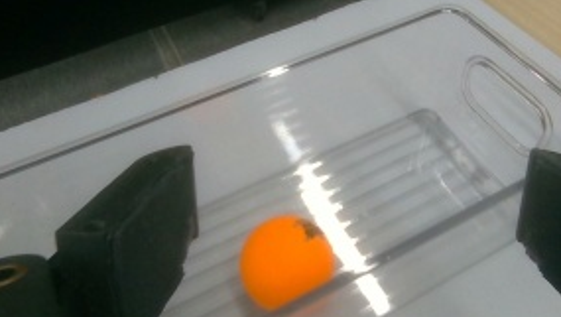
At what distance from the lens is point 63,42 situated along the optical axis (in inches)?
47.75

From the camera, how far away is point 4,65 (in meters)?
1.198

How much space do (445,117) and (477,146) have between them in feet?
0.087

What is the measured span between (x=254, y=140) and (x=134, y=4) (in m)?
1.117

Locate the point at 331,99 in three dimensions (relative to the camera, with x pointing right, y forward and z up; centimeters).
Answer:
(3.3, 26.7, 3.7)

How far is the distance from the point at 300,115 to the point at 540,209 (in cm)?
18.6

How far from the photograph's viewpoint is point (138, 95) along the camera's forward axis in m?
0.294

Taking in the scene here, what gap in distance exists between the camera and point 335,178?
0.772 feet

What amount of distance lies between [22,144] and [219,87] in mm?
124

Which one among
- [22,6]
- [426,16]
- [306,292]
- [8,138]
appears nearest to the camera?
[306,292]

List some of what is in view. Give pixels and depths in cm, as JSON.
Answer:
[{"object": "small orange fruit", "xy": [286, 262], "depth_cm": 17.3}]

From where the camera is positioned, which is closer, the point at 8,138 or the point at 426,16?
the point at 426,16

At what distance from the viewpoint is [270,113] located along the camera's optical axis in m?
0.266

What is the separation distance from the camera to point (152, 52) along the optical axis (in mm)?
1396

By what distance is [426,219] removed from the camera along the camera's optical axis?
215 mm

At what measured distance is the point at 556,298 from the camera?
186 millimetres

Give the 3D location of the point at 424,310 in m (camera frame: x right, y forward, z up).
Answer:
(0.065, 0.191, -0.068)

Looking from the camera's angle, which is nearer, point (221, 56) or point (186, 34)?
point (221, 56)
